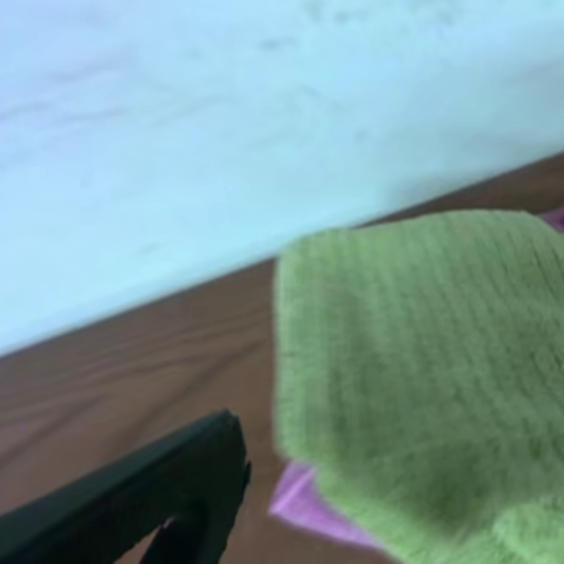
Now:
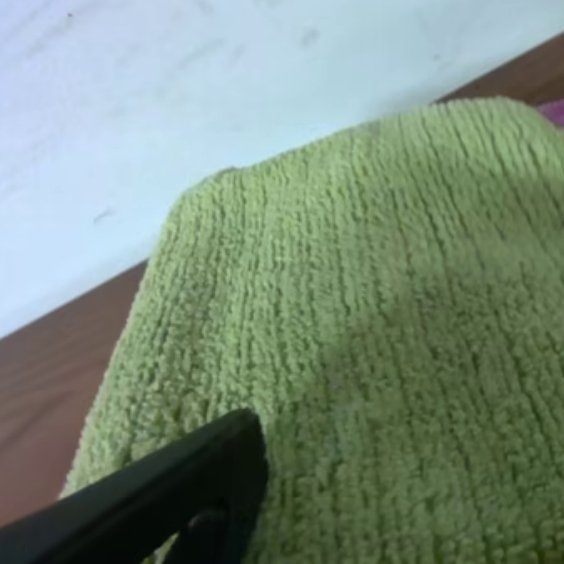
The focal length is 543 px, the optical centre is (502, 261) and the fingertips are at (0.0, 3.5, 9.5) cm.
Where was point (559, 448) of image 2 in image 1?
out of view
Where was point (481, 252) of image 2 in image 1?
[529, 305]
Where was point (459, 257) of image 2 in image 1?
[516, 306]
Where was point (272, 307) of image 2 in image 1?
[405, 316]
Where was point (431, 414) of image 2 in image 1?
[508, 376]
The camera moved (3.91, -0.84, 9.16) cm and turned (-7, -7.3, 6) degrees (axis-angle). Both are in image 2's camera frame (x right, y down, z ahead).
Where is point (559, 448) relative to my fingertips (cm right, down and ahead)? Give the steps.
In image 1: out of view, so can't triangulate
Estimated depth ≈ 9.1 cm
Right of the camera = (x − centre x) × depth / focal length = (559 − 502) × 9.1 / 543 = 1.0 cm
Down from the camera = (y − centre y) × depth / focal length = (448 − 261) × 9.1 / 543 = 3.1 cm
From the fingertips = (right, down, depth) − fingertips = (1.0, 3.1, 9.1) − (0.0, 3.5, 9.5) = (1.0, -0.4, -0.4) cm
If I closed now, would that point be between the fingertips? yes
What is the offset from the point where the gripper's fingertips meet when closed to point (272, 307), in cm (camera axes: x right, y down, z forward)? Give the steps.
In image 1: (405, 316)
Lens distortion: small
Without the rotation = (405, 316) rotated by (7, 7.3, -6) degrees = (478, 255)
Shift in x = 478 − 272 = 206 px
Pixels from centre = 478 − 502 = -24 px
Depth = (focal length × move right − pixels from centre × move ahead) / shift = (543 × 3.91 − (-24) × 9.16) / 206 = (2123.13 − (-219.84)) / 206 = 2342.97 / 206 = 11.4 cm
Right of the camera = (x − centre x) × depth / focal length = (272 − 502) × 11.4 / 543 = -4.8 cm
Down from the camera = (y − centre y) × depth / focal length = (307 − 261) × 11.4 / 543 = 1.0 cm
From the fingertips = (right, down, depth) − fingertips = (-4.8, 1.0, 11.4) − (0.0, 3.5, 9.5) = (-4.8, -2.5, 1.9) cm
If I closed now, would that point be between the fingertips? no
